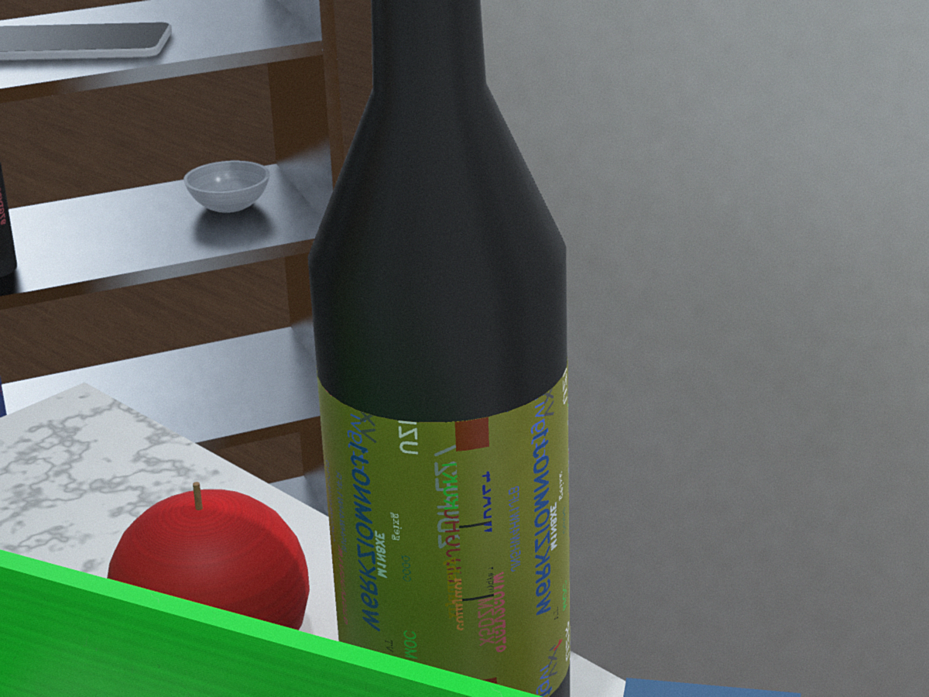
Quick one: the spot at pixel (344, 443) or the spot at pixel (281, 621), which is farther out from the camera?
Answer: The spot at pixel (281, 621) is farther.
Which is farther from the spot the photo was taken from, the spot at pixel (433, 337) or the spot at pixel (656, 603)?
Answer: My answer is the spot at pixel (656, 603).
For this image, determine the depth of the spot at pixel (183, 592).
Answer: The camera is 23.9 inches from the spot at pixel (183, 592).
How far away from the viewer does the spot at pixel (473, 459) sit?
Answer: Approximately 20.2 inches.
Determine whether the spot at pixel (561, 186) is positioned at a distance of less than 20 inches from the camera.
Answer: No.
Report the point-to-point distance between the spot at pixel (344, 443) and the spot at pixel (281, 621).
Answer: It comes to 4.8 inches.
